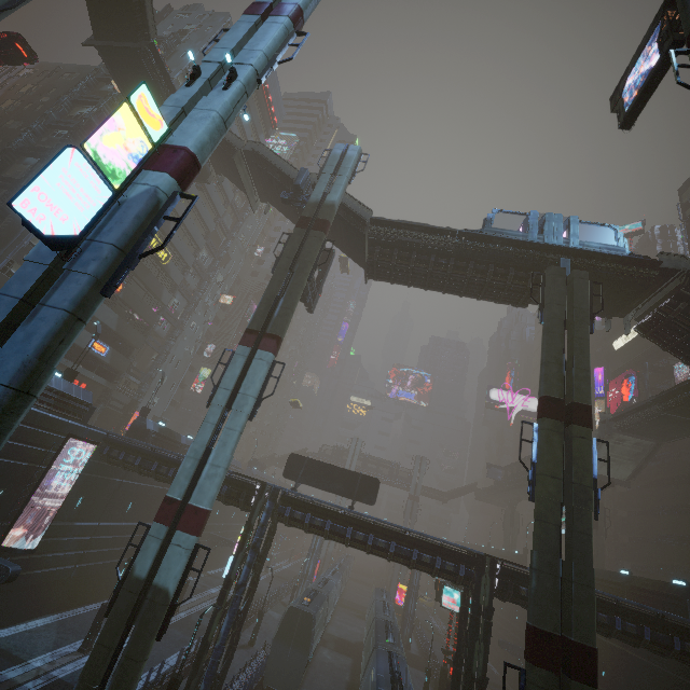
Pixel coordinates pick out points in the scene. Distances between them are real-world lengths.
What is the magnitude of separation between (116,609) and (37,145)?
39936 millimetres

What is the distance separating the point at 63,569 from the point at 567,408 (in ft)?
109

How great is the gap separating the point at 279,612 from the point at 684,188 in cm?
7326

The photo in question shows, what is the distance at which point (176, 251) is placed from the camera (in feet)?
135

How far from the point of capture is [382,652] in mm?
23062

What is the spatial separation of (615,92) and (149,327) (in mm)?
44576

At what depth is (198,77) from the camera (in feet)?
37.3

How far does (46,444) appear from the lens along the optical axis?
68.1 feet

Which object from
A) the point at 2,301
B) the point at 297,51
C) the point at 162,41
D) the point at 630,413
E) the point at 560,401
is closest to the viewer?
the point at 2,301

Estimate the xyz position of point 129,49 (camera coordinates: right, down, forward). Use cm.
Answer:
(-1649, -2269, 2645)

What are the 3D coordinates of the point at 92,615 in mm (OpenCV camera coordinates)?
(-18836, 20121, 25703)

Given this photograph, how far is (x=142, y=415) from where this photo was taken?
31922 millimetres

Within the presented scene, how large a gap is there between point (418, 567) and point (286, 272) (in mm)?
19192

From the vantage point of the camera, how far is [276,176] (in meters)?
27.8

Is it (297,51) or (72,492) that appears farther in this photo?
(72,492)

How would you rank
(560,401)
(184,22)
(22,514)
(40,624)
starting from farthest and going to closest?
(184,22) → (40,624) → (22,514) → (560,401)

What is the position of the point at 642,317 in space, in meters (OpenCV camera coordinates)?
(20.61, -1.91, 23.94)

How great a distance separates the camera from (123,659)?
1305cm

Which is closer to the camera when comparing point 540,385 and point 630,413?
point 540,385

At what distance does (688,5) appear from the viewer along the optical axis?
1156 centimetres

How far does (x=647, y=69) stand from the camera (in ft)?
46.1

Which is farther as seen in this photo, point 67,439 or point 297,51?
point 67,439

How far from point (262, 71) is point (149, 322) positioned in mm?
34404
